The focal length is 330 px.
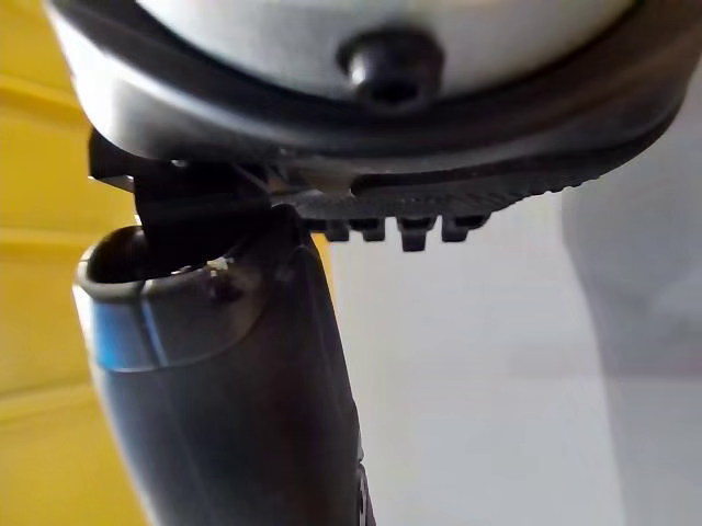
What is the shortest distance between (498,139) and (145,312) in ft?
0.20

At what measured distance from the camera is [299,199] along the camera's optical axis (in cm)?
7.2

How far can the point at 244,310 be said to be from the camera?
0.190ft

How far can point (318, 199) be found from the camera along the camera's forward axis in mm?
73

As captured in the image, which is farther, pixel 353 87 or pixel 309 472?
pixel 309 472

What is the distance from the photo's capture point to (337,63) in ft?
0.15

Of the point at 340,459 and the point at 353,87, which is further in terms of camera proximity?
the point at 340,459

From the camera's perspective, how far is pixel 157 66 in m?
0.04

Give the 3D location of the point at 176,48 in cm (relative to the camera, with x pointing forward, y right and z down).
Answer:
(4.5, -2.5, -3.0)

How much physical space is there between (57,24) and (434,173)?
0.07 meters

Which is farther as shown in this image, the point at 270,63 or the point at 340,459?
the point at 340,459

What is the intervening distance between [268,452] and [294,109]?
6.1 centimetres

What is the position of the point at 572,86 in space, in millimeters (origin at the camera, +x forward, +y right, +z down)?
(48, 31, -26)

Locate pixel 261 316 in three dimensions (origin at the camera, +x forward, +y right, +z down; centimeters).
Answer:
(6.0, -1.7, 0.9)

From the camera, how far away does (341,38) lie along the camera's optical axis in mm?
42

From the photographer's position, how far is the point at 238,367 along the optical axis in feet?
0.19

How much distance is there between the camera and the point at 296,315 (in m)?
0.06

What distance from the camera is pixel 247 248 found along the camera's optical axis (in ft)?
0.19

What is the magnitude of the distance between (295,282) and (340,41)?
4.0 cm

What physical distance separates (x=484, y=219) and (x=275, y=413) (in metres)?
0.07
